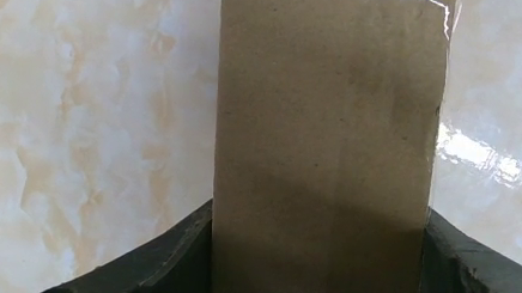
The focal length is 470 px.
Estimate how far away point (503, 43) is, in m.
0.19
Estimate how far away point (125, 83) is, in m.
0.20
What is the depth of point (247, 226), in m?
0.11
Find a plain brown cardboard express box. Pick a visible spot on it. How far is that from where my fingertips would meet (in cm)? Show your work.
Where the fingertips would meet: at (313, 208), depth ≈ 14.9 cm
Plain brown cardboard express box: at (334, 89), depth ≈ 10.3 cm
Forward = object depth − fingertip depth = 10.3 − 14.9 = -4.6 cm
Right of the fingertips ≈ 0.4 cm
Down from the fingertips ≈ -3.2 cm
Distance = √(forward² + right² + down²) = √((-4.6)² + 0.4² + (-3.2)²) = 5.6 cm
